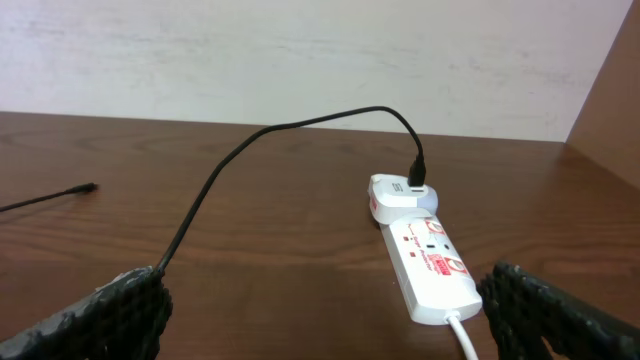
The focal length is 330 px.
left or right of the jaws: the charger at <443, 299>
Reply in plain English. To bring the tool in line with the charger at <443, 299>, nudge it right.
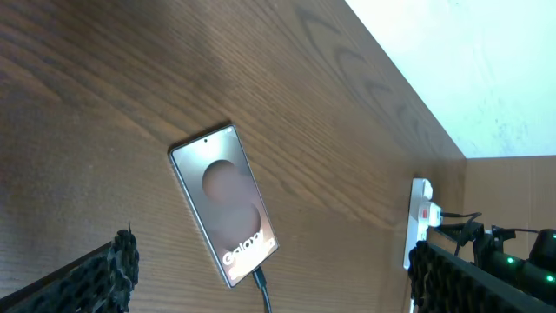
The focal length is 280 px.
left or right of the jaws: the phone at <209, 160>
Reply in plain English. To bring the tool in line with the phone at <209, 160>, nudge it left.
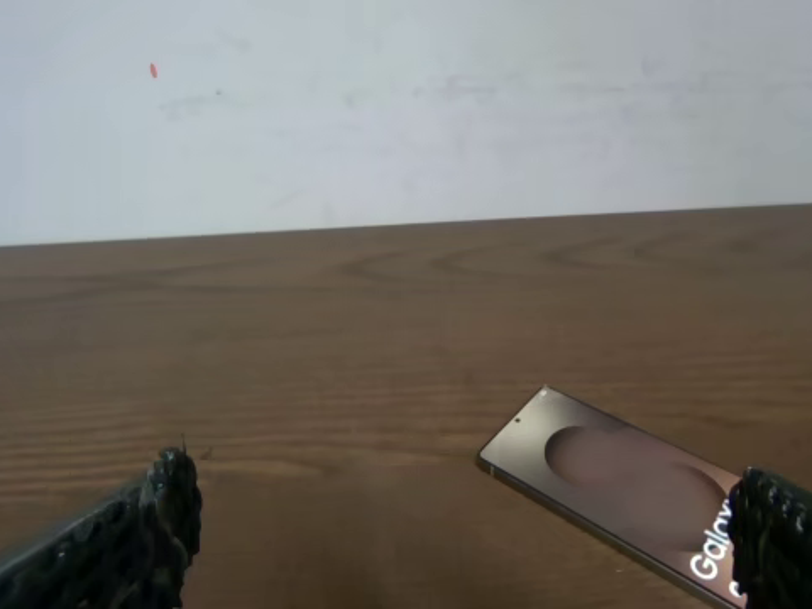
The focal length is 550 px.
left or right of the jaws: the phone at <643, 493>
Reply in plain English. To bring the tool in line with the phone at <643, 493>, nudge it right.
